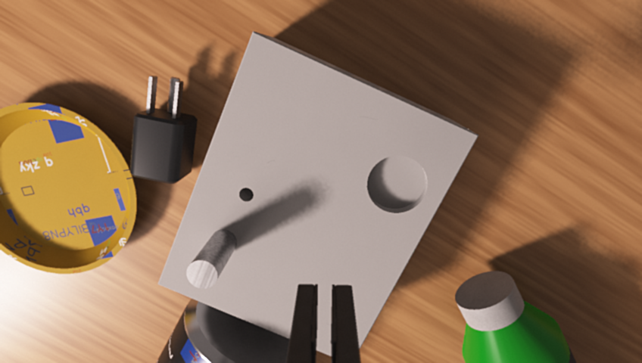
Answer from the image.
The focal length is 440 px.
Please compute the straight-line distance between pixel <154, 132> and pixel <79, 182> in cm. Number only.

7

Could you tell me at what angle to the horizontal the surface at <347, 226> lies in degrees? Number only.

0

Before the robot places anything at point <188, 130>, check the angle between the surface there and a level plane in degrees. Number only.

90

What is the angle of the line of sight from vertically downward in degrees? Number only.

16

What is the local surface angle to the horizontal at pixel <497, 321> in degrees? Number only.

5

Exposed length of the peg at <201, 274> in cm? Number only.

3

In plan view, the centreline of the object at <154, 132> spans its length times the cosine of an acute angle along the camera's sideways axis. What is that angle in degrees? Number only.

79

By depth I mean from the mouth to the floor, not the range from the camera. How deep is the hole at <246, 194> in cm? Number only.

1

